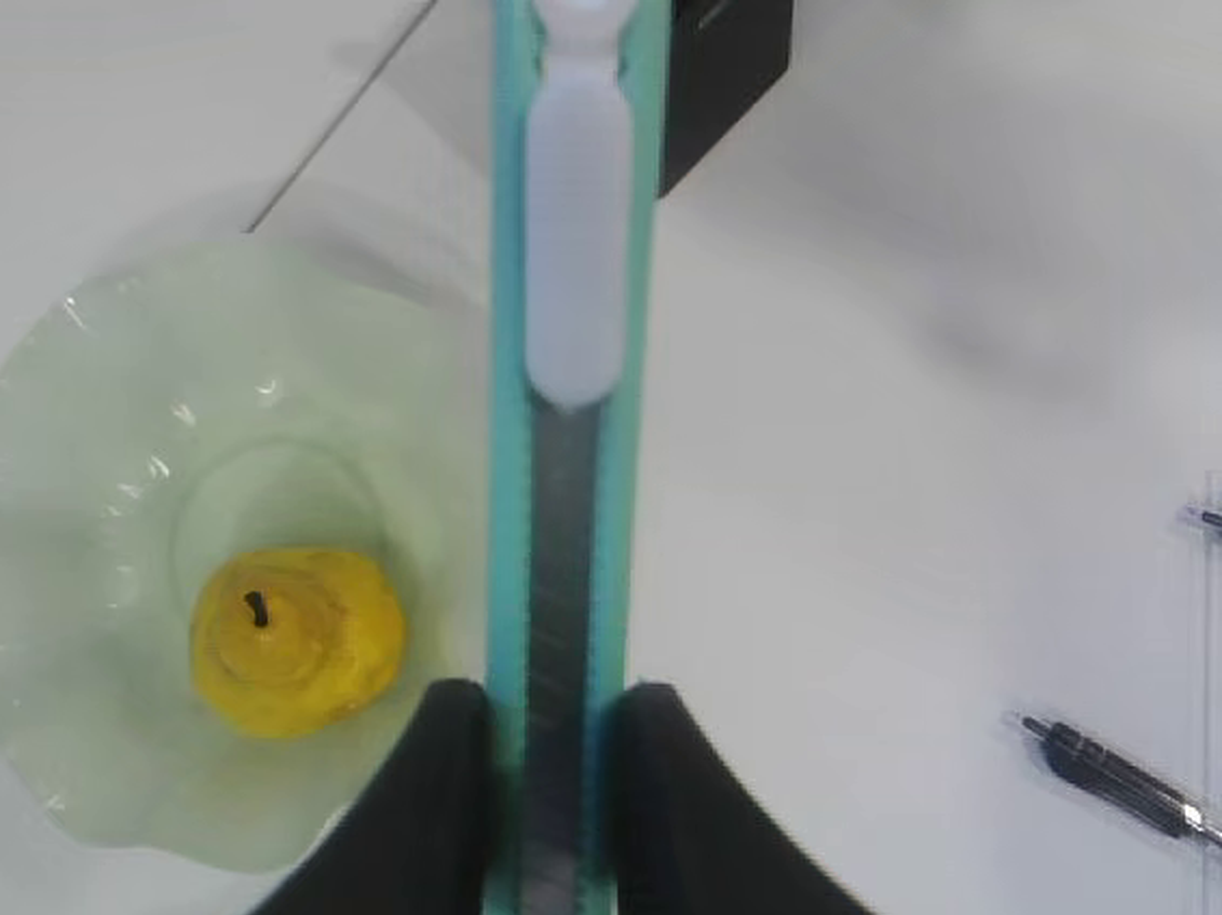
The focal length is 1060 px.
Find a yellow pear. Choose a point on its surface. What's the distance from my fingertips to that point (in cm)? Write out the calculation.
Where the fingertips would meet: at (552, 763), depth ≈ 12.0 cm
Yellow pear: at (299, 626), depth ≈ 33.4 cm
Ahead = object depth − fingertip depth = 33.4 − 12.0 = 21.4 cm
Right of the fingertips ≈ -7.6 cm
Down from the fingertips ≈ 1.3 cm
Distance = √(ahead² + right² + down²) = √(21.4² + (-7.6)² + 1.3²) = 22.7 cm
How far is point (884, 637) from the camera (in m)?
0.38
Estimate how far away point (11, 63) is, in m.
0.47
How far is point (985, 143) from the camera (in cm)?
38.9
